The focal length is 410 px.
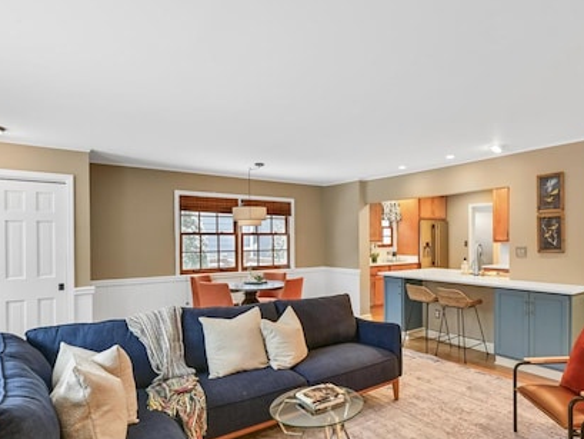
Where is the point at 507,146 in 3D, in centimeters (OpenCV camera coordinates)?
(243, -82, 433)

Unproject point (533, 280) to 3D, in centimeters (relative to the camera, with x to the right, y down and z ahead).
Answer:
(275, 70, 425)

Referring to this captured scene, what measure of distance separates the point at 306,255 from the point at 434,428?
4.99m

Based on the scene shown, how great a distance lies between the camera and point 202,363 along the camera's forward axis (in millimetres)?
3042

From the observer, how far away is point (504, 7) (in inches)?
70.0

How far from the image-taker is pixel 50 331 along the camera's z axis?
276 centimetres

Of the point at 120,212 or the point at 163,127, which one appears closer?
the point at 163,127

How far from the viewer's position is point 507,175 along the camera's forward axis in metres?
4.56

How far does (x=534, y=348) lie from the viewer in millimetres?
3832

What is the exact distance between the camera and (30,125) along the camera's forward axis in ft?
13.5

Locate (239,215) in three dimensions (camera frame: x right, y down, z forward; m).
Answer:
(-0.68, -0.04, 5.80)

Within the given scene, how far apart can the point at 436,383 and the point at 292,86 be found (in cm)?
295

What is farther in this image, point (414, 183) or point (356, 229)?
point (356, 229)

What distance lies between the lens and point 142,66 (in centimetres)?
268

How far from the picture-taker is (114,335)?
2.86 metres

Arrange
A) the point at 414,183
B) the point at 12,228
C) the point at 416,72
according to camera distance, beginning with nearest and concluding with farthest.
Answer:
the point at 416,72 < the point at 12,228 < the point at 414,183

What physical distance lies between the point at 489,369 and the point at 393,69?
10.9 ft

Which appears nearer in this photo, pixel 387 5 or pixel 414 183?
pixel 387 5

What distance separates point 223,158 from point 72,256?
6.71 ft

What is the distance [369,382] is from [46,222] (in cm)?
383

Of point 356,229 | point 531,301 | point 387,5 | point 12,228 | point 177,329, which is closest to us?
point 387,5

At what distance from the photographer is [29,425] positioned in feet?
4.71

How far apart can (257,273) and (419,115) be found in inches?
151
